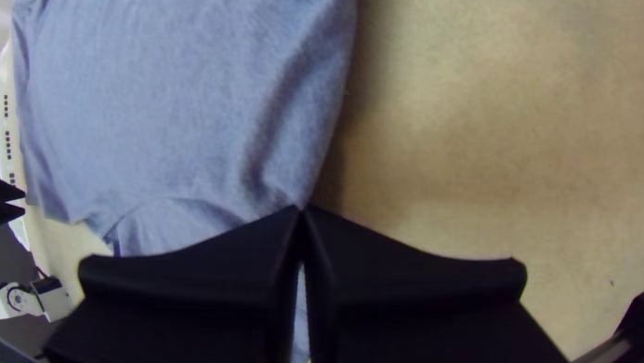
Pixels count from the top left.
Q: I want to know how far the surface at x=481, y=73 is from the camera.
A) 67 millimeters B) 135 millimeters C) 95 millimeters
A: C)
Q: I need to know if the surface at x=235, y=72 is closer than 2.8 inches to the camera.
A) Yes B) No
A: B)
